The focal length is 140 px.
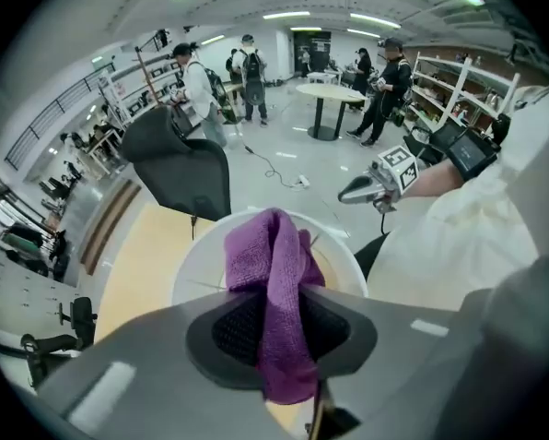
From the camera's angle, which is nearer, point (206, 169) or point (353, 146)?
point (206, 169)

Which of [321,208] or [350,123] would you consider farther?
[350,123]

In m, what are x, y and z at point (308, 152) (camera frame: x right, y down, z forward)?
(0.488, -0.979, 1.864)

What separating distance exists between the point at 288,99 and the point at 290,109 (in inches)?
34.12

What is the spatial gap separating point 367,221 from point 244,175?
5.086ft

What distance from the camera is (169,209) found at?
0.608m

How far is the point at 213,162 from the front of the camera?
1.441ft

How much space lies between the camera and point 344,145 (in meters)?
1.928

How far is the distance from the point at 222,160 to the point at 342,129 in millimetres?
2713

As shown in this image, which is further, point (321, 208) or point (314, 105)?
point (314, 105)

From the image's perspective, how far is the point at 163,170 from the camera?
1.584 feet

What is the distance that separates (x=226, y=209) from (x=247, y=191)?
1057 mm

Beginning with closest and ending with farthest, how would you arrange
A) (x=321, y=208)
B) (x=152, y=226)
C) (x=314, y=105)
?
(x=152, y=226) → (x=321, y=208) → (x=314, y=105)

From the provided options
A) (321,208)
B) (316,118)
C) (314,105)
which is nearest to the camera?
(321,208)

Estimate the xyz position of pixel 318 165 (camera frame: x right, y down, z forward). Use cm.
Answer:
(58.2, -72.4, 172.5)

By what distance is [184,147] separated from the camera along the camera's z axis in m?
0.347

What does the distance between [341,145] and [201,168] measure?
222.6 centimetres

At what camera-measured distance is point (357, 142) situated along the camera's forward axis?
1.957m

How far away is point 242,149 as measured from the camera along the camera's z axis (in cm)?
201.9

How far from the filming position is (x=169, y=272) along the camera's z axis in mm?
463

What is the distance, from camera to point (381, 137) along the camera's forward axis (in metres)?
2.038

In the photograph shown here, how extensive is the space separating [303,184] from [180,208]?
129.4 cm

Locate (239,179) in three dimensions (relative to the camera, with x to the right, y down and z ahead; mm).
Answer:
(-443, -518, 1707)
